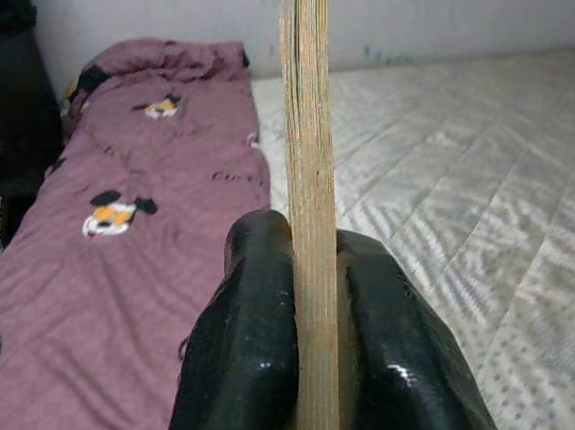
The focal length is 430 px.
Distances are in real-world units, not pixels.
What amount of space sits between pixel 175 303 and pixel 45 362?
0.510 ft

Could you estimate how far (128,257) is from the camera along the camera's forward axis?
2.055ft

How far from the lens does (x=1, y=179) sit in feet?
3.313

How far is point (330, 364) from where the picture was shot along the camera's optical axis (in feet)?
0.240

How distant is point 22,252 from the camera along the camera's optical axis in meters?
0.648

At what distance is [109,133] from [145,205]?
32.5 cm

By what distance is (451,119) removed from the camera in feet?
3.369

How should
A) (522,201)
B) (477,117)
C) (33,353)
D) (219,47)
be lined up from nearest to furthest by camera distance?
(33,353)
(522,201)
(477,117)
(219,47)

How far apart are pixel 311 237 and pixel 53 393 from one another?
1.570 feet

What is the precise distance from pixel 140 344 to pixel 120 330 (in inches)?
1.41

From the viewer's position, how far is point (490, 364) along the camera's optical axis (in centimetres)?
48.1

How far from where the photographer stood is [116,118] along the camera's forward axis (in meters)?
1.039

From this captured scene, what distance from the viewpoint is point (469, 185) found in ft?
2.568

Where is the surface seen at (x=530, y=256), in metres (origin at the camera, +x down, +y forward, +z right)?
(0.060, 0.622, 0.350)

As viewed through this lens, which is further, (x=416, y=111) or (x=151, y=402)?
(x=416, y=111)

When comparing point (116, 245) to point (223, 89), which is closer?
point (116, 245)

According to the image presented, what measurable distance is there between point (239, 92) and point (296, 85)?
1.117 meters

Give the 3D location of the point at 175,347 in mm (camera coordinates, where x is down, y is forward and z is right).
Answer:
(151, 485, -128)

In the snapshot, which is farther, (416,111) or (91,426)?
(416,111)

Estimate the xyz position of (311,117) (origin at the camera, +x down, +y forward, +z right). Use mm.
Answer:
(-19, 82, 4)

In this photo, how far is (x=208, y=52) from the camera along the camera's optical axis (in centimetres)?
120.9

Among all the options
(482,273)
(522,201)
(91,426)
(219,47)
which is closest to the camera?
(91,426)

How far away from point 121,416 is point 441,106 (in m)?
0.995
